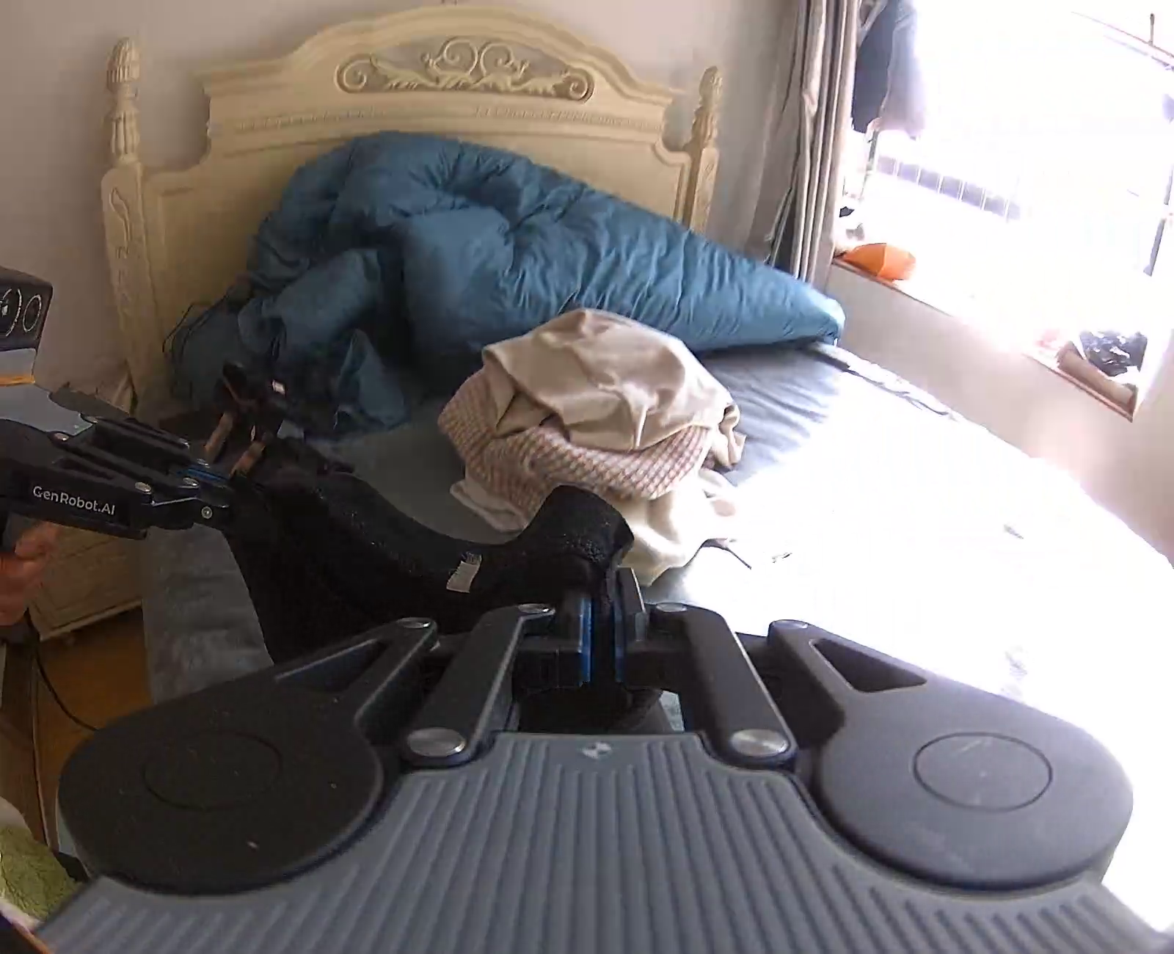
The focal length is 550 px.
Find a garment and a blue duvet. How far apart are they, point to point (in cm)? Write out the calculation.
Garment: at (596, 402), depth ≈ 72.6 cm
Blue duvet: at (401, 253), depth ≈ 91.0 cm
Offset in the image plane ≈ 45.7 cm
Depth offset = 91.0 - 72.6 = 18.4 cm
Straight-line distance = √(offset in the image plane² + depth offset²) = √(45.7² + 18.4²) = 49.3 cm
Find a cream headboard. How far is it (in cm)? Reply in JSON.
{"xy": [478, 74], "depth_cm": 112.1}
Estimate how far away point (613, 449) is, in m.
0.721
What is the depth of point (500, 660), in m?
0.075
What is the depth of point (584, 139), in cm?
139.8
